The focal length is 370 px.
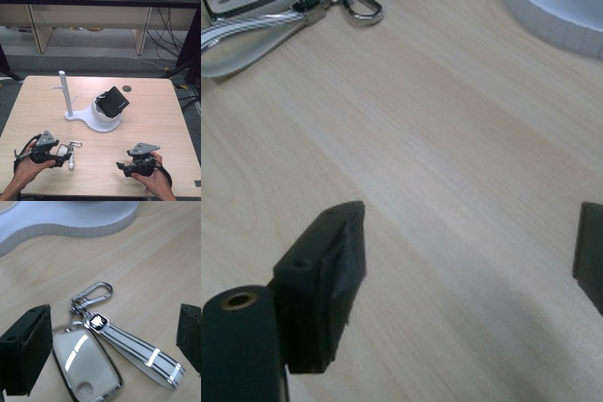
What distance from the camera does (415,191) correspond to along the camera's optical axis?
161mm

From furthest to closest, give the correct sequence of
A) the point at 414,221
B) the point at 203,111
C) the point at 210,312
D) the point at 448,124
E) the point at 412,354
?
the point at 203,111
the point at 448,124
the point at 414,221
the point at 412,354
the point at 210,312

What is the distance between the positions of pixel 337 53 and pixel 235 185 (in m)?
0.10

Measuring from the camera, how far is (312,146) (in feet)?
0.60

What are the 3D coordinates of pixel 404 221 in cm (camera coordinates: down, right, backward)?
(0.9, 0.1, -15.5)

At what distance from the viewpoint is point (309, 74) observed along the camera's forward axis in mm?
209

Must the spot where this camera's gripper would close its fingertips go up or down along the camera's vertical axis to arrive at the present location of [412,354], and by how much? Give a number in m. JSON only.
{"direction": "down", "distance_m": 0.048}

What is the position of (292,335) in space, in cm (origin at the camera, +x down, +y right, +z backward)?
(2.5, -2.0, -7.0)

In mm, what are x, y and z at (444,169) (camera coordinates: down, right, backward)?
(-14, 20, -164)

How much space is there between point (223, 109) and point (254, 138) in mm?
30

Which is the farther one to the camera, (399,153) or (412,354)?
(399,153)

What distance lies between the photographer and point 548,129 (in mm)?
167

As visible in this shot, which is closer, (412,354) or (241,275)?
(412,354)

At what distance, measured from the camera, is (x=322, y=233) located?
8.1 centimetres

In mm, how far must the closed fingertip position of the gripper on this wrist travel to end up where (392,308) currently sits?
49

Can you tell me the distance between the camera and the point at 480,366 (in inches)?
4.85

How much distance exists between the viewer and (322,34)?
22.5cm

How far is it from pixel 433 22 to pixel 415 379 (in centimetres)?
19.2

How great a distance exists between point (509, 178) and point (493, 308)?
5.8cm

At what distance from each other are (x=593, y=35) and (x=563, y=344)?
6.02 inches

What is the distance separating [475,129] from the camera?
17.3 cm

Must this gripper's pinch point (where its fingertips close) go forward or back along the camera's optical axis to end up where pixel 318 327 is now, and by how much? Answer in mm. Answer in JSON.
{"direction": "back", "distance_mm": 42}

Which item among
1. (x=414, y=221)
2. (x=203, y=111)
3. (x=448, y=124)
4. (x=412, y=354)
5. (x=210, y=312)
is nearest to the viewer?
(x=210, y=312)

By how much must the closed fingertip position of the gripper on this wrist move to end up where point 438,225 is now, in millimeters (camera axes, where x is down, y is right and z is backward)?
(4, -4, -41)

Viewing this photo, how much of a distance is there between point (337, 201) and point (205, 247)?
59 millimetres

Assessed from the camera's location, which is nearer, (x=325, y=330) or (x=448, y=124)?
(x=325, y=330)

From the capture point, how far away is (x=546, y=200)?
0.490 feet
